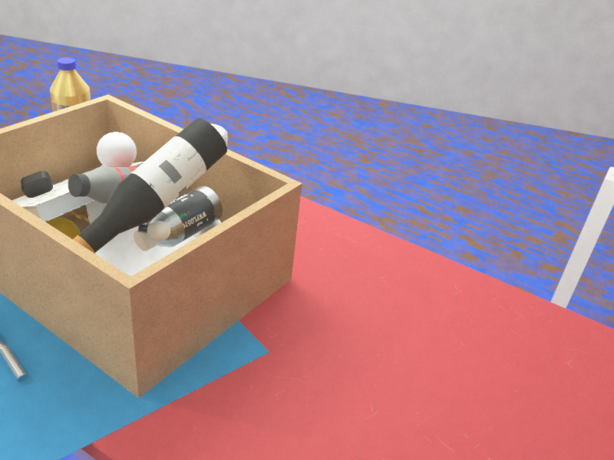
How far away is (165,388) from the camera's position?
28.89 inches

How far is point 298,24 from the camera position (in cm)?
384.4

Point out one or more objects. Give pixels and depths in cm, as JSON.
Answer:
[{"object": "bottle", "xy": [184, 218], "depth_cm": 80.9}, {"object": "bulb", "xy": [156, 230], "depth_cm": 76.6}]

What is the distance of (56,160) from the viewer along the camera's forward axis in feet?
3.14

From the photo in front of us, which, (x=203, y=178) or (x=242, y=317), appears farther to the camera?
(x=203, y=178)

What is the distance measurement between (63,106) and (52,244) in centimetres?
50.9

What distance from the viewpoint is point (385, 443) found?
70.1 centimetres

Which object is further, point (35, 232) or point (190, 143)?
point (190, 143)

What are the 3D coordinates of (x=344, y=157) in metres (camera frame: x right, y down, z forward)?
(0.205, -0.391, 3.277)

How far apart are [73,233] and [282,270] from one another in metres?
0.31

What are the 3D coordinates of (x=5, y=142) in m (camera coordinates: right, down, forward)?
(-0.433, -0.126, 0.872)

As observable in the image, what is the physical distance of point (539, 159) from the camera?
11.498ft

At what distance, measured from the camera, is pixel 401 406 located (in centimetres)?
74.8

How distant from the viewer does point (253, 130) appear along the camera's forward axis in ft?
11.26

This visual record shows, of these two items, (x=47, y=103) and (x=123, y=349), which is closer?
(x=123, y=349)

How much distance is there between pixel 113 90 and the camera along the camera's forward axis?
3.69 m

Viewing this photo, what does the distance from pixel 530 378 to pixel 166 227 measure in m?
0.52

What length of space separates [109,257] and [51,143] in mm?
224
